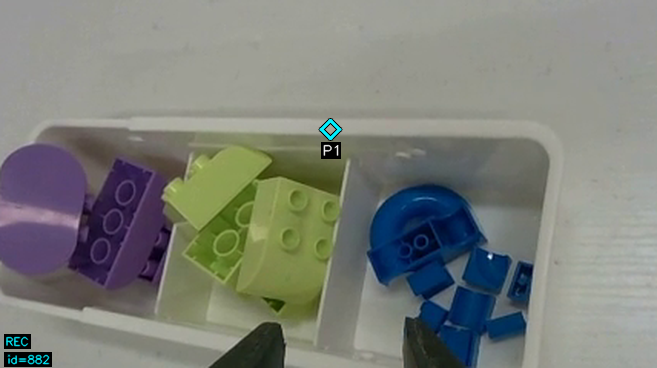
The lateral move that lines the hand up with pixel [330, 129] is 7 mm to the left.
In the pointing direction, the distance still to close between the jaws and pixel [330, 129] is 113 mm.
